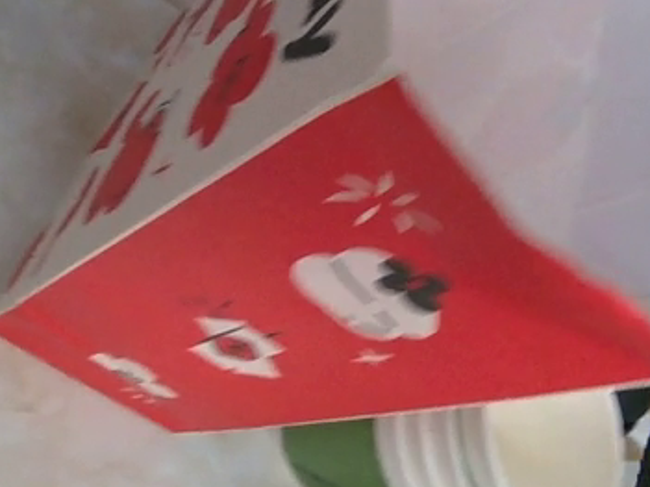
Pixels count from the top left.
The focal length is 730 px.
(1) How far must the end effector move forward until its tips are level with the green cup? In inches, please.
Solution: 7.3 inches
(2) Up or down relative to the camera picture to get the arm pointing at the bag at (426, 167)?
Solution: up
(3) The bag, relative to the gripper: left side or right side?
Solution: right
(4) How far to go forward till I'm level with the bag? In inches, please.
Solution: 2.0 inches
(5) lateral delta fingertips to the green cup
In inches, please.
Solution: right: 0.9 inches
